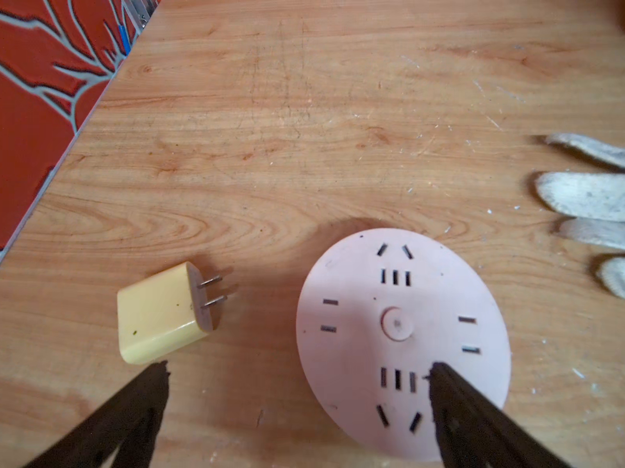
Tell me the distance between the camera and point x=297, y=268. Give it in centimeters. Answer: 17
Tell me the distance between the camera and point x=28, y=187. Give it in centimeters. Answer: 22
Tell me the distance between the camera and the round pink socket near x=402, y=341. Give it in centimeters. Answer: 12
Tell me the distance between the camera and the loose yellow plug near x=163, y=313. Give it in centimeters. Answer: 14
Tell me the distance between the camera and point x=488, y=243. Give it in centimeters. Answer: 18
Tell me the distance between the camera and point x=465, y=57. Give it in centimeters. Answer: 26
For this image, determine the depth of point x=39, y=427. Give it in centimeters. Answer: 14
